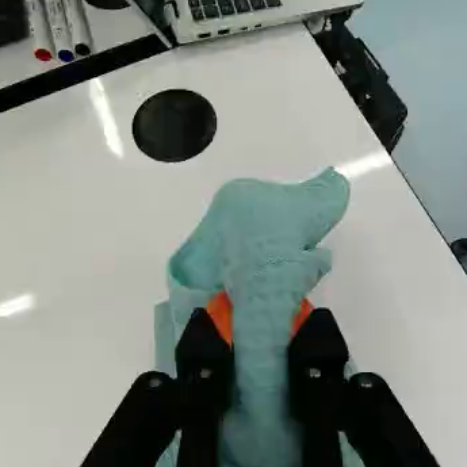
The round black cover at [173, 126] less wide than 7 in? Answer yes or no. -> Yes
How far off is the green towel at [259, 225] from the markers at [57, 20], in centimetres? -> 39.5 cm
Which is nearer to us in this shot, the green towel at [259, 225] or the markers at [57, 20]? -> The green towel
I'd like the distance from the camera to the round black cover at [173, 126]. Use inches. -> 13.5 in
